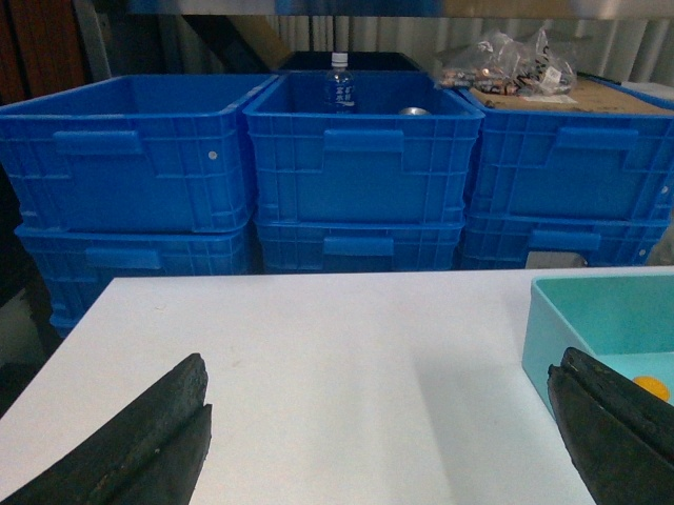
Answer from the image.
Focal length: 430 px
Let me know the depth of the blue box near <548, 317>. about 375 millimeters
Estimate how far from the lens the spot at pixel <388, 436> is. about 369 millimeters
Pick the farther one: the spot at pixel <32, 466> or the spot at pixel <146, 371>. the spot at pixel <146, 371>
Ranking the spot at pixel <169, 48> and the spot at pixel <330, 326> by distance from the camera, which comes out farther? the spot at pixel <169, 48>
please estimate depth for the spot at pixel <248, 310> about 527 millimeters
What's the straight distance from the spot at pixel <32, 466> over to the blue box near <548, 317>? about 450 millimeters
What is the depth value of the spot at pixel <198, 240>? about 578 millimeters
